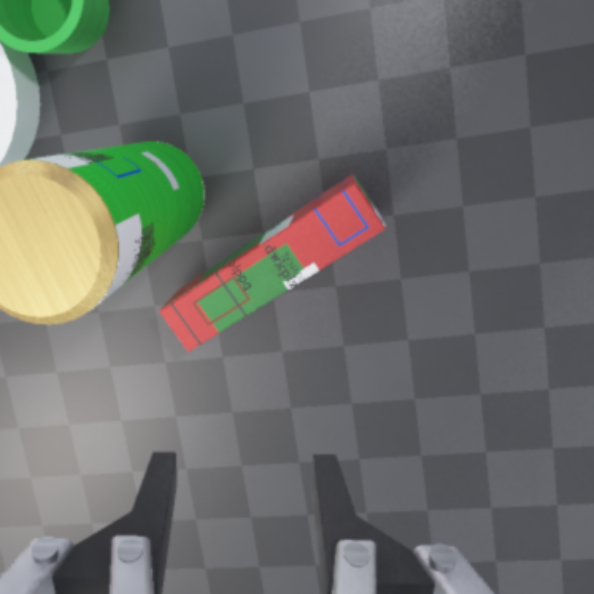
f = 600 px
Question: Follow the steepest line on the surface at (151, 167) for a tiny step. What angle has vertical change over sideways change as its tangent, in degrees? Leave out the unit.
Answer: 90

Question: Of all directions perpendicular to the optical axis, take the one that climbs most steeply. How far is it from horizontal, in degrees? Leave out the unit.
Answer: 18

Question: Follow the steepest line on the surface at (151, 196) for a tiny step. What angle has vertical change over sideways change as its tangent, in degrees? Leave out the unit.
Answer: 90

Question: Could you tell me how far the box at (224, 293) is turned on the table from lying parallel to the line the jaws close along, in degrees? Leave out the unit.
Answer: 36

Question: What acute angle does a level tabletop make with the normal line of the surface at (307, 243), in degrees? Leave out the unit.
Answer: 90

